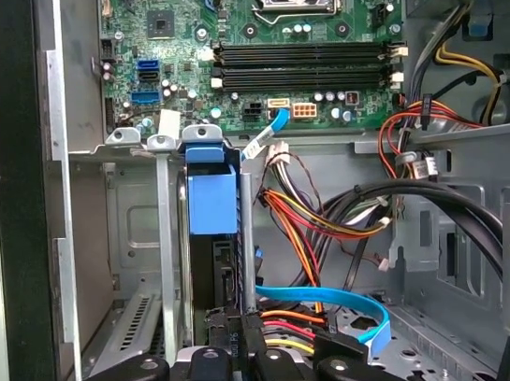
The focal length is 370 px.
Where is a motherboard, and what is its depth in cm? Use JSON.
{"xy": [222, 42], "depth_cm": 30.2}
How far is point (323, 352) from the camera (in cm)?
12.7
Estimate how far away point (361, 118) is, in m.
0.309
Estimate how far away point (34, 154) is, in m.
0.146
